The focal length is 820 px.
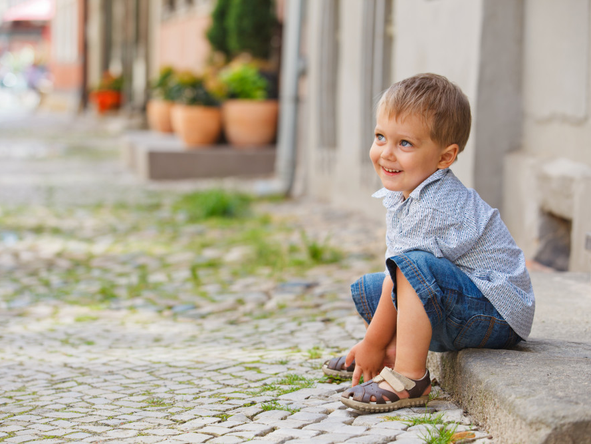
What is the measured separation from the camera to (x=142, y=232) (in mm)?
6279

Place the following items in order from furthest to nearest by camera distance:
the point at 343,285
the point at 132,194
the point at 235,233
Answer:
the point at 132,194 > the point at 235,233 > the point at 343,285

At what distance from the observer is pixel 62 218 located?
697 cm

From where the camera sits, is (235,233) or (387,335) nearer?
(387,335)

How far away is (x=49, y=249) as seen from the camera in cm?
558

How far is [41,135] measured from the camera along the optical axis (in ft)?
55.6

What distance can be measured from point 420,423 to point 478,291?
0.39 m

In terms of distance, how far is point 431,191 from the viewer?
2.27m

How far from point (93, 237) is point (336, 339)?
331cm

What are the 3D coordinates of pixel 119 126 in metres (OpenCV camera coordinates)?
(-3.68, -2.01, 17.25)

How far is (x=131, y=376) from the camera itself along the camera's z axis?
287 centimetres

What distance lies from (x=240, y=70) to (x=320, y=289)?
18.6 feet

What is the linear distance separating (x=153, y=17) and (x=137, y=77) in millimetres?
1544

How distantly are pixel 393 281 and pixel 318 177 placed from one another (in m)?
5.71

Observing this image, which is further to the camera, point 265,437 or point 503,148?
point 503,148

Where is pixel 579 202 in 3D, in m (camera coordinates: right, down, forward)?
(1.28, -0.09, 3.71)

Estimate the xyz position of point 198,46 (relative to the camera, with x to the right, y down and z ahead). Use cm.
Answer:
(-165, -298, 1398)

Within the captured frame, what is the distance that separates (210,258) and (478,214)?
3.17 meters

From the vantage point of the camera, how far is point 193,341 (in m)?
3.42

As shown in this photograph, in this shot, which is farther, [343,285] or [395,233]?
[343,285]

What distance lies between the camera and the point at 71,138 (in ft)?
53.5

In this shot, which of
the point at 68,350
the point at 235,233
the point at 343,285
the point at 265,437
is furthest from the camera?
the point at 235,233

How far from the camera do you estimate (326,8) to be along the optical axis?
7408 mm
